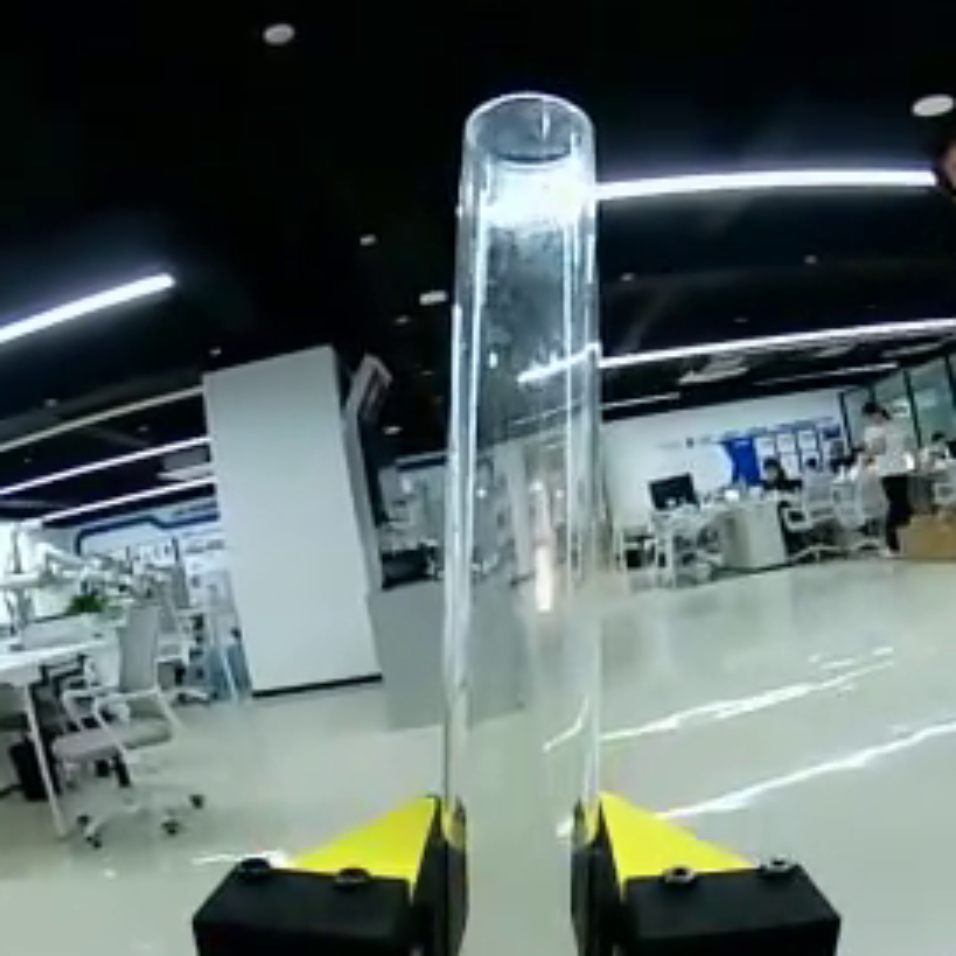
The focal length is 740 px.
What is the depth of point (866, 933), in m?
1.290
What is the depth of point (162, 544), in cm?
519.7
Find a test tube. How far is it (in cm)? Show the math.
Position in the image: (527, 544)
Edge pixels: (446, 674), (597, 674)
Size in pixels = 597 - 446 = 151 px
Physical size ~ 2.1 cm
Distance from the camera = focal length * physical size / size in pixels = 740 * 2.1 / 151 = 10.3 cm
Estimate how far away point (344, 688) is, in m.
4.866
